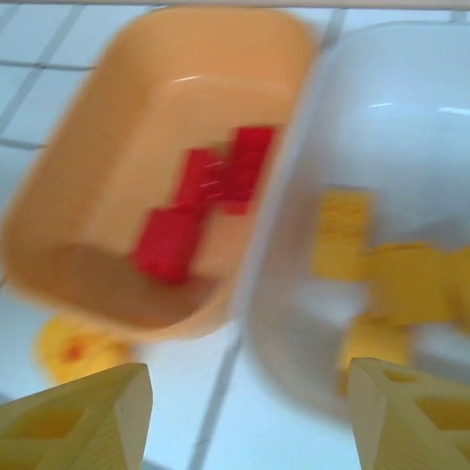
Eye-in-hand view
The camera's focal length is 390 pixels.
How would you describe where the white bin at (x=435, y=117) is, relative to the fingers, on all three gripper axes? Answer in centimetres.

Right: 13.9 centimeters, up: 2.7 centimeters, forward: 21.9 centimeters

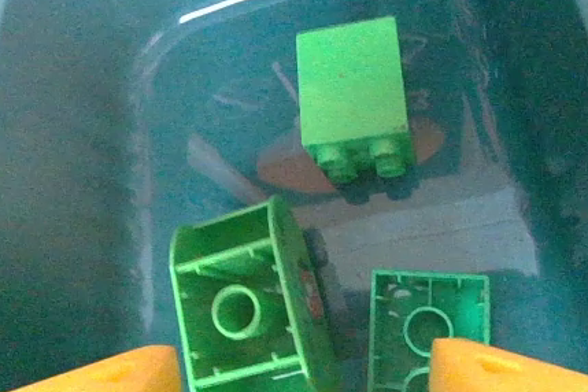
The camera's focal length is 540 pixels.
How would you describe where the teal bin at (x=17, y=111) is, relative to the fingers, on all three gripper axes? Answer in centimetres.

Left: 8.6 centimeters, up: 1.5 centimeters, forward: 8.8 centimeters

